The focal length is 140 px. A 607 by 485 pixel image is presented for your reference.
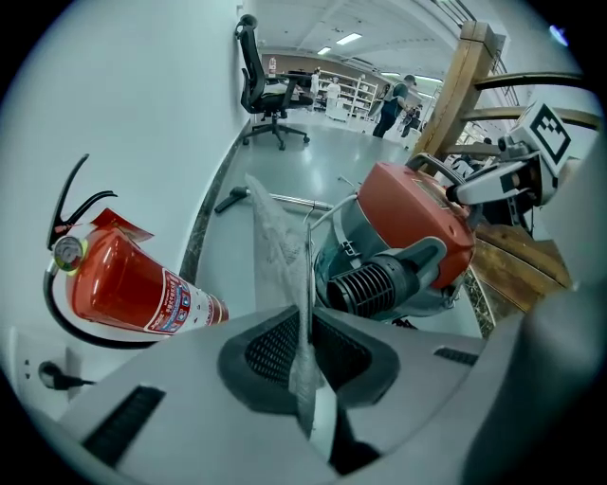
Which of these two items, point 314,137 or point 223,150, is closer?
point 223,150

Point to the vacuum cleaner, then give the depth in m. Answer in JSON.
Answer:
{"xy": [417, 213], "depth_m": 0.125}

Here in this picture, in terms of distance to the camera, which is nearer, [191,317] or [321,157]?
[191,317]

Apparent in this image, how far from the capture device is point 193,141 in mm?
417

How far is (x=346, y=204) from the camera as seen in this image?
0.23 metres

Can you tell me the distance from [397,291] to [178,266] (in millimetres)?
543

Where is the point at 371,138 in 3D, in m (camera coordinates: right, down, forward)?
(1.157, -1.742, 2.039)

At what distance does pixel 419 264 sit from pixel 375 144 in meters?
2.48

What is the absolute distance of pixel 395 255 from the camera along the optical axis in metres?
0.13

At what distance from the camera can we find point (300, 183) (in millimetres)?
878

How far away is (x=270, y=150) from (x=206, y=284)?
1185 mm

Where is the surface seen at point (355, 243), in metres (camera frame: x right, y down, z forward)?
(0.079, 0.007, 0.213)

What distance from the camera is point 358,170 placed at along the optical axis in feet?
3.73

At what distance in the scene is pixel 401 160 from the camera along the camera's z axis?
5.319ft

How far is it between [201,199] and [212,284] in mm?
371

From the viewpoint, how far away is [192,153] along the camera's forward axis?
16.83 inches

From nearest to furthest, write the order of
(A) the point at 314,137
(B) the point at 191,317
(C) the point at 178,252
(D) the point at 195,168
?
1. (B) the point at 191,317
2. (C) the point at 178,252
3. (D) the point at 195,168
4. (A) the point at 314,137

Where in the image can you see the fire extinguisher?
(123, 285)

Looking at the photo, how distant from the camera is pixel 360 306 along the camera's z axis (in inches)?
4.30
